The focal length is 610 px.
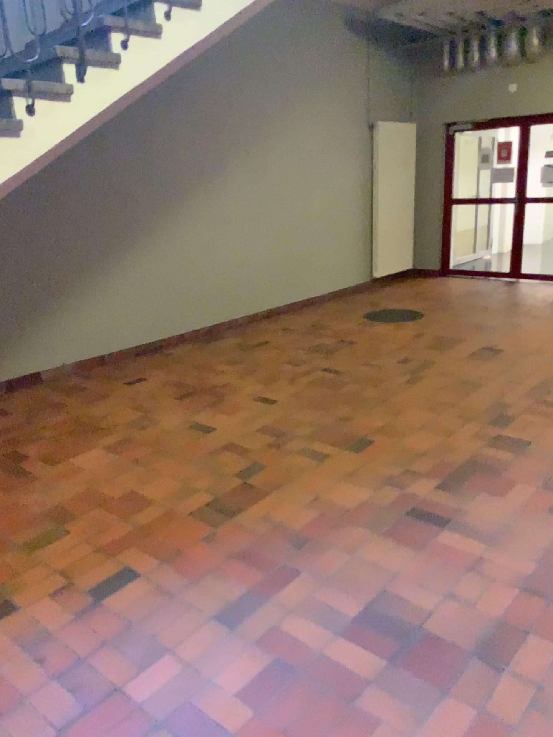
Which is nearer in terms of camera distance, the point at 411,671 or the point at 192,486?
the point at 411,671

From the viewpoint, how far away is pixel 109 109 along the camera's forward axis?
126 inches

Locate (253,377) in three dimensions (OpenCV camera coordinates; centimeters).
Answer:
(-17, 13, 481)

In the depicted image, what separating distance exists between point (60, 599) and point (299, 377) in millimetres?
2749

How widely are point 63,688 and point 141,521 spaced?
97 cm

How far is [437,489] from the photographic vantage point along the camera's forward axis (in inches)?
118

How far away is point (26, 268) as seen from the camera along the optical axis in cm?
484

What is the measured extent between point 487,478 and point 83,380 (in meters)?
3.24

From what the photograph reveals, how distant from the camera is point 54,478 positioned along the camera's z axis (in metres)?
3.29

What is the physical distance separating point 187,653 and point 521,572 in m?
1.29

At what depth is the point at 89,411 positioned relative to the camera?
421cm

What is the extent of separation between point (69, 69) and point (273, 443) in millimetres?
2255

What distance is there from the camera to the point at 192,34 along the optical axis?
141 inches

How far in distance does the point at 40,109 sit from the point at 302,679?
8.85 feet

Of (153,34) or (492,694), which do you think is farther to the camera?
(153,34)

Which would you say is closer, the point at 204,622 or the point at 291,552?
the point at 204,622

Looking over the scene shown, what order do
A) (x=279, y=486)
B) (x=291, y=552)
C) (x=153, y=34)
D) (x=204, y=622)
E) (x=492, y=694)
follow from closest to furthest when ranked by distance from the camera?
(x=492, y=694)
(x=204, y=622)
(x=291, y=552)
(x=279, y=486)
(x=153, y=34)

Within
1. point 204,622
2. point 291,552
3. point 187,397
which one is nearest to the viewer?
point 204,622

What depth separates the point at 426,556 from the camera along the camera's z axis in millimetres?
2498

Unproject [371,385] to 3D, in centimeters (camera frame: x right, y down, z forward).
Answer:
(71, 19, 450)

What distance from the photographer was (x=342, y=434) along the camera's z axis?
3.68 meters

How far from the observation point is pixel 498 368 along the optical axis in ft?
15.6

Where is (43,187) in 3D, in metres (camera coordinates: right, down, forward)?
(-1.82, -1.36, 4.79)
